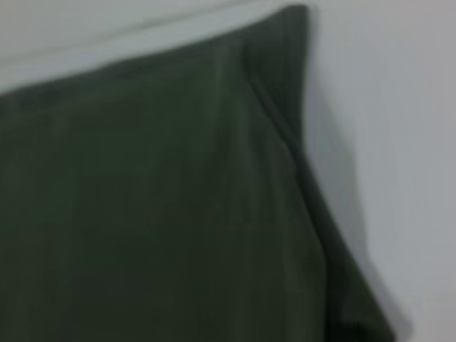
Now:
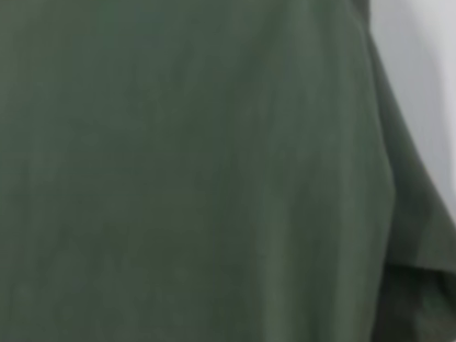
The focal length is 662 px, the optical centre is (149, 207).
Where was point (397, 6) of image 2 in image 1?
[320, 117]
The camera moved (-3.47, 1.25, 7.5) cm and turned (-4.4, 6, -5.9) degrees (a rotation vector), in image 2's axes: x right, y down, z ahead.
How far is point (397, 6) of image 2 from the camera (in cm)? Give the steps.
Match in image 1: (320, 117)
Lens distortion: small
Corrected for the turn = (320, 117) rotated by (4.4, -6, 5.9) degrees = (260, 82)
Parallax in x = 260 − 397 = -137 px
Pixels from centre = 260 − 149 = 111 px
Depth = (focal length × move right − pixels from centre × move ahead) / parallax = (662 × (-3.47) − 111 × 7.5) / (-137) = (-2297.14 − 832.5) / (-137) = -3129.64 / (-137) = 22.8 cm
